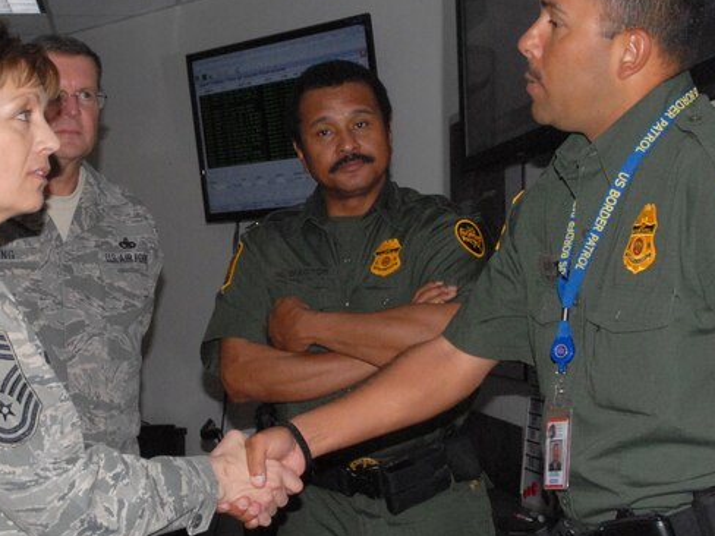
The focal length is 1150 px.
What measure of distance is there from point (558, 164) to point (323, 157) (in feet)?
3.01

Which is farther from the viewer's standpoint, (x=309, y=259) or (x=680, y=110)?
(x=309, y=259)

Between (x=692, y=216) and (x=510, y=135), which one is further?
(x=510, y=135)

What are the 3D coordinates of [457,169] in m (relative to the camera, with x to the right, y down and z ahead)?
(0.40, -0.40, 4.66)

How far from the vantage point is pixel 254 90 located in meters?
5.75

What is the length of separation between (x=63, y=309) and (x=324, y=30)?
3181 millimetres

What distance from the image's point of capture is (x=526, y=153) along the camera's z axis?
10.3ft

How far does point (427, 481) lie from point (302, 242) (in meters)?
0.64

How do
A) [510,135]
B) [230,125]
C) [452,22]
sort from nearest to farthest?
1. [510,135]
2. [452,22]
3. [230,125]

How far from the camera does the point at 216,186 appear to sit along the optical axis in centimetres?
603

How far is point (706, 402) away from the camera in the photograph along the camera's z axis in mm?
1468

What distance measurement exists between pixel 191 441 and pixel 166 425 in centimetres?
32

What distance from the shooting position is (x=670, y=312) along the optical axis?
1.48m

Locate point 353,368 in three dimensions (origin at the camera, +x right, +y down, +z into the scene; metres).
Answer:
(-0.01, 0.21, 2.38)

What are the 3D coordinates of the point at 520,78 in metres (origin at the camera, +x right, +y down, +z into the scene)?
(0.45, -0.53, 3.26)

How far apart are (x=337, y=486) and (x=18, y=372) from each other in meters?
1.15

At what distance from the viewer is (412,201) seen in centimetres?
262

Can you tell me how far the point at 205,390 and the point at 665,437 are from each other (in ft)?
15.5

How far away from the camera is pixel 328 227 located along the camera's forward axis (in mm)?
2608

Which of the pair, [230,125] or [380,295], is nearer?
[380,295]

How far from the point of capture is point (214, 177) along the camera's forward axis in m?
6.03

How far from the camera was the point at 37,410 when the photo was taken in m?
1.37

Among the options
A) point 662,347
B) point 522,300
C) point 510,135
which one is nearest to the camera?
point 662,347
